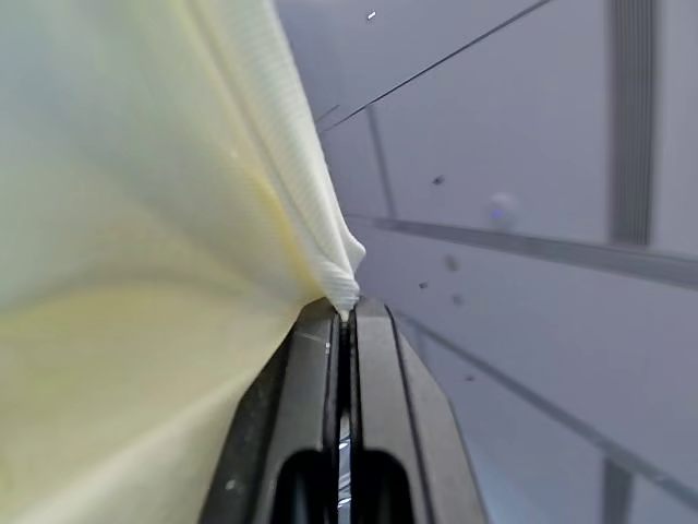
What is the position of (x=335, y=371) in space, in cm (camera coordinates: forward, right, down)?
(6.8, -0.3, 1.9)

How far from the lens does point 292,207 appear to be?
80mm

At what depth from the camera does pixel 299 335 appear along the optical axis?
7.3cm

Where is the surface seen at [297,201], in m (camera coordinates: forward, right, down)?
(0.079, -0.013, -0.019)

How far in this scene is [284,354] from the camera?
0.227 ft

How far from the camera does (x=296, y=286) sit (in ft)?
0.30

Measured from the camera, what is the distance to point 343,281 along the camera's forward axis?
83 mm

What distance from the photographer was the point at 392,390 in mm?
63

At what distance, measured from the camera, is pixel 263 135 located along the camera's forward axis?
7.5cm

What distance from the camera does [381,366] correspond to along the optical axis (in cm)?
6.7

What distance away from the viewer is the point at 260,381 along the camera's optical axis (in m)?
0.06

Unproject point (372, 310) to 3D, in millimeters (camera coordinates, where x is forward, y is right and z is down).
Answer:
(79, 5, 7)
